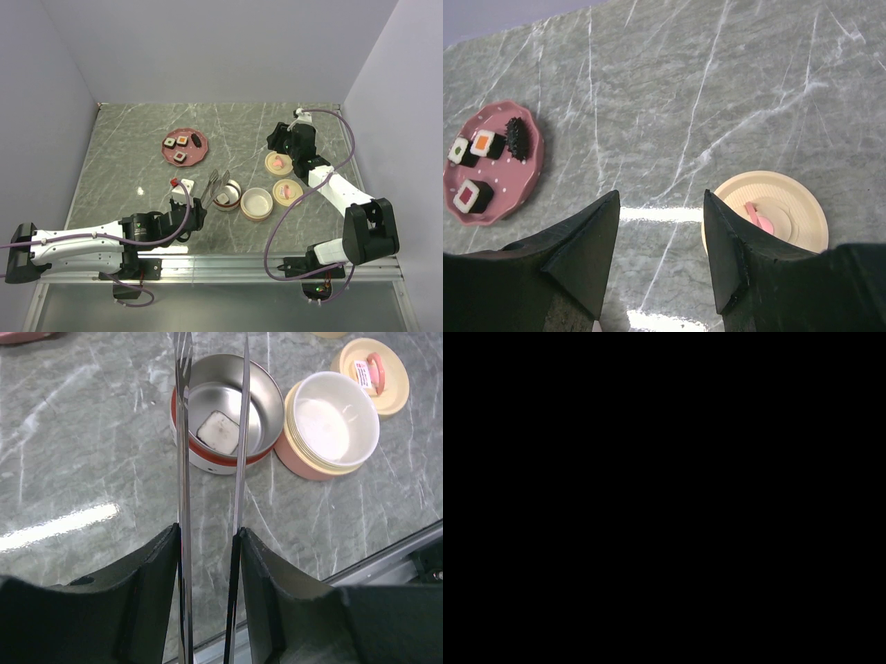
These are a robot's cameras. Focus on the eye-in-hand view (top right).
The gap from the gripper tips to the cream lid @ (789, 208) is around 16.5 cm.
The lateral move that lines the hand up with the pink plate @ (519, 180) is 21.5 cm to the left.
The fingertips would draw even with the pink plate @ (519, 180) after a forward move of 15.1 cm.
